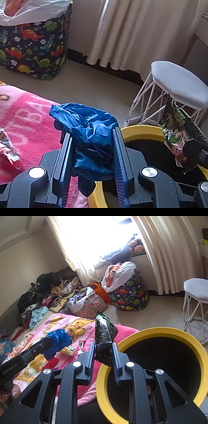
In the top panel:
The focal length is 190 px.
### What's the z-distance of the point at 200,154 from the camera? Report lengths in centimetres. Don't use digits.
sixteen centimetres

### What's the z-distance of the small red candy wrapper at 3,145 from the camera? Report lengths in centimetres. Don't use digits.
twenty-five centimetres

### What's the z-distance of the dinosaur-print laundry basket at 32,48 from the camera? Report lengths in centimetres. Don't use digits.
one hundred seven centimetres

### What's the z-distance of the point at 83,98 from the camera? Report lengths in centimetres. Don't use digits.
one hundred twenty-five centimetres

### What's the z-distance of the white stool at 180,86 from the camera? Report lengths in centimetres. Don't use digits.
eighty-one centimetres

